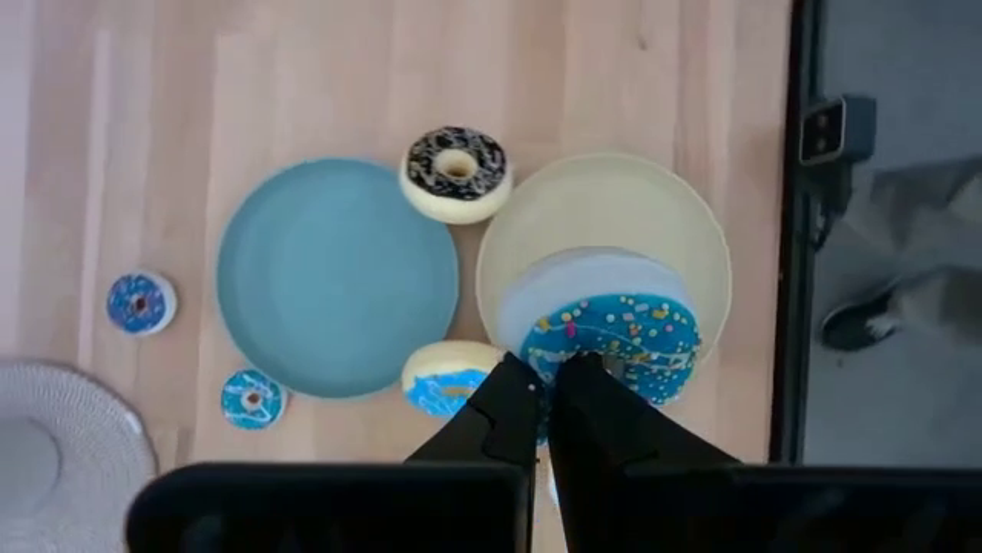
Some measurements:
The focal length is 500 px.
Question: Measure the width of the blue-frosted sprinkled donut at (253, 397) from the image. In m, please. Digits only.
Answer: 0.05

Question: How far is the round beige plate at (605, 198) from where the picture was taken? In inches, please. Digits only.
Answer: 16

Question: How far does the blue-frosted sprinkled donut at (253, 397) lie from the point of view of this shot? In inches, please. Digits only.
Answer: 15

